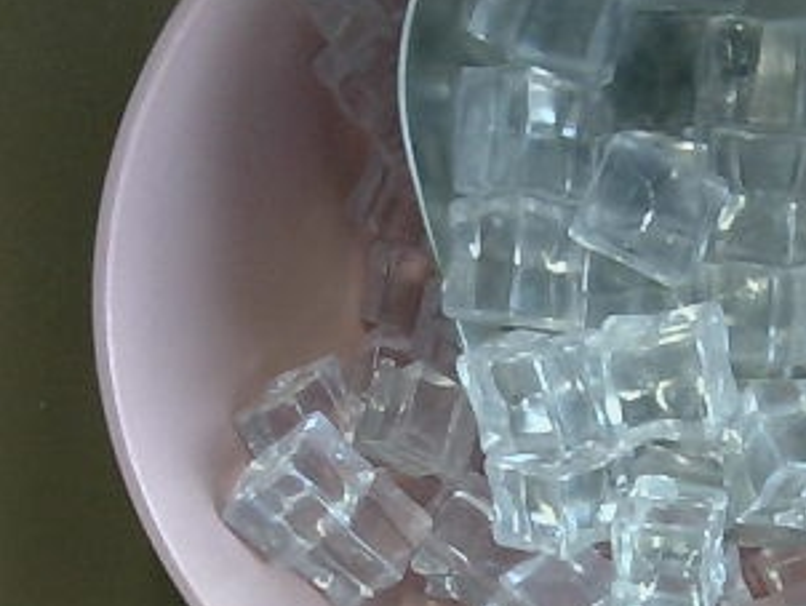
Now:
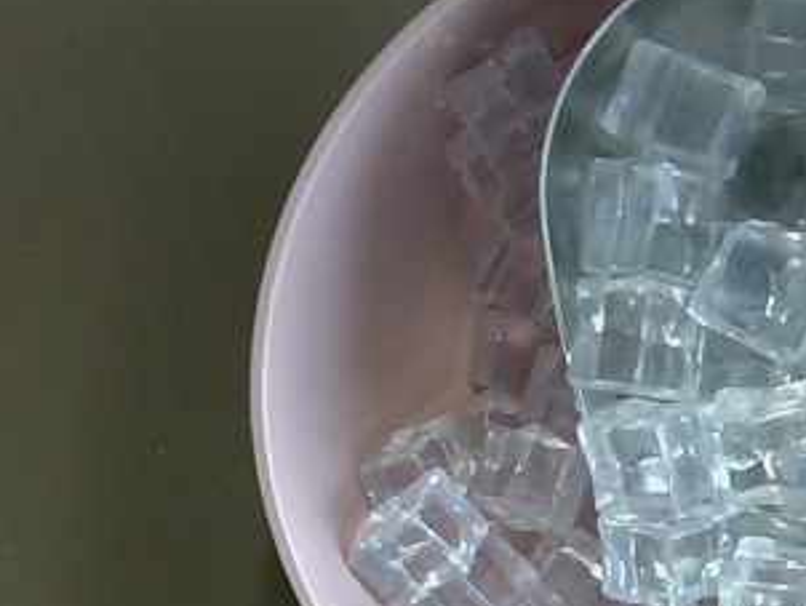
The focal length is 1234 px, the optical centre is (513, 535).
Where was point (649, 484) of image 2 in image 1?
[533, 422]
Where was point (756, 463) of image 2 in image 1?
[645, 395]
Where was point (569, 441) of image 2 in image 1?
[454, 378]
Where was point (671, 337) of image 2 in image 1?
[553, 262]
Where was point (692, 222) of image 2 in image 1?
[571, 135]
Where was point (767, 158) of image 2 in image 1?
[649, 62]
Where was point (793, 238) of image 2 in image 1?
[682, 149]
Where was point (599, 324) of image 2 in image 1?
[475, 250]
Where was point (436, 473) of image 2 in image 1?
[313, 417]
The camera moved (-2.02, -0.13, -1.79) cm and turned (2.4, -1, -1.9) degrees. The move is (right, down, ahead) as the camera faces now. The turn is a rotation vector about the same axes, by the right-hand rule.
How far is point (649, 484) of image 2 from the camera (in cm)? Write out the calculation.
Same point in image 1: (533, 422)
Lens distortion: small
With the camera's turn undone = (533, 422) rotated by (-2.4, 1, 1.9) degrees = (557, 475)
Disparity in x = 557 - 649 = -92 px
Pixels from centre = 557 - 513 = 44 px
Depth = (focal length × move right - pixels from centre × move ahead) / disparity = (1234 × (-2.02) - 44 × (-1.79)) / (-92) = (-2492.68 - (-78.76)) / (-92) = -2413.92 / (-92) = 26.2 cm
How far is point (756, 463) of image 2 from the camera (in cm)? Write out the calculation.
Same point in image 1: (645, 395)
Lens distortion: small
With the camera's turn undone = (645, 395) rotated by (-2.4, 1, 1.9) degrees = (670, 452)
Disparity in x = 670 - 756 = -86 px
Pixels from centre = 670 - 513 = 157 px
Depth = (focal length × move right - pixels from centre × move ahead) / disparity = (1234 × (-2.02) - 157 × (-1.79)) / (-86) = (-2492.68 - (-281.03)) / (-86) = -2211.65 / (-86) = 25.7 cm
